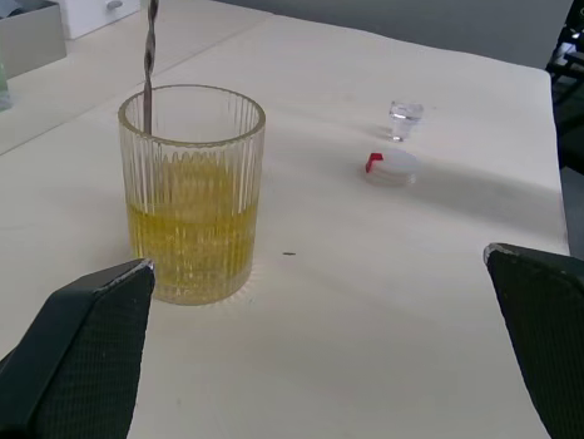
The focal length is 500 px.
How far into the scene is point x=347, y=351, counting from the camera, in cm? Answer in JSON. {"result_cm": 24.6}
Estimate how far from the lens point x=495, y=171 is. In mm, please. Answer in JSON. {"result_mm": 419}
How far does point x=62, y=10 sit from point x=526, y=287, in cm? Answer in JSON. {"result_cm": 59.1}
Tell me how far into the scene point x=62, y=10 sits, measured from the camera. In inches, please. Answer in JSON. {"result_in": 21.2}
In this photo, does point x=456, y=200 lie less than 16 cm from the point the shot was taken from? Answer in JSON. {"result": false}
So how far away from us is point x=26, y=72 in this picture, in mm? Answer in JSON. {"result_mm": 475}
